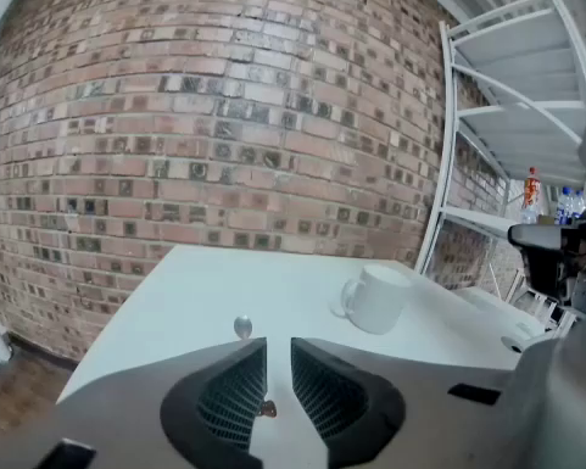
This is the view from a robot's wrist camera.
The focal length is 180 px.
the spot at [224, 111] depth from viewpoint: 42.9 cm
the spot at [127, 314] distance to camera: 18.8 cm
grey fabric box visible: no
can see the cup: yes
